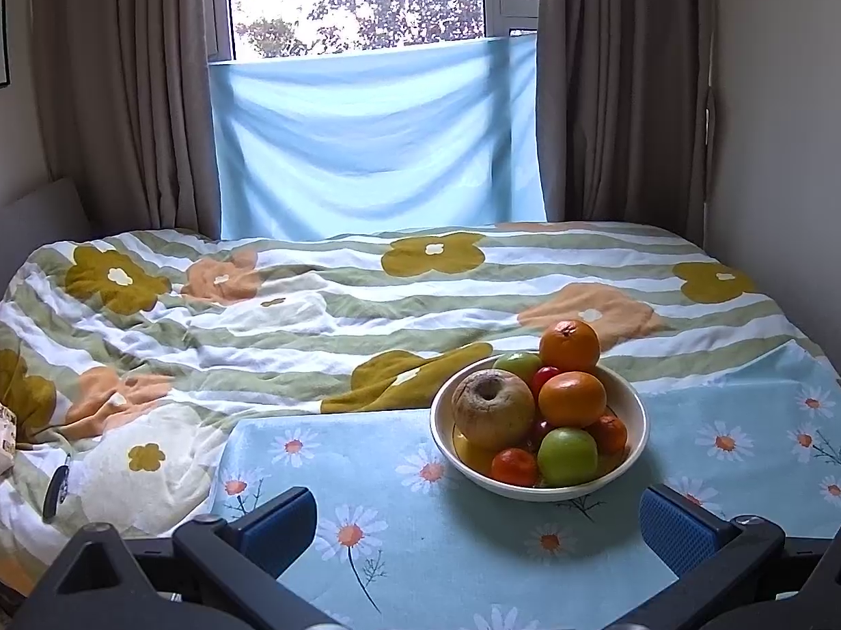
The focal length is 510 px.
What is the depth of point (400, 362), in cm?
92.5
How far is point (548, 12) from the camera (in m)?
1.226
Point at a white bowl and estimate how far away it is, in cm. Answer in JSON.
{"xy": [623, 399], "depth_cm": 49.0}
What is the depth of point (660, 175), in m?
1.530
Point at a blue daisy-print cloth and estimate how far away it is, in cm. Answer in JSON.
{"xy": [415, 547], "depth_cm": 38.7}
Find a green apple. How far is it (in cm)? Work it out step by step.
Position in the image: (566, 452)
Edges: (537, 461), (597, 452)
Size in pixels = sqrt((597 - 537)^2 + (461 - 452)^2) = 61 px
True size: about 4.9 cm
Depth = focal length * true size / size in pixels = 510 * 4.9 / 61 = 41.0 cm
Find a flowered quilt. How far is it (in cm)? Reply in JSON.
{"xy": [126, 353], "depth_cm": 95.4}
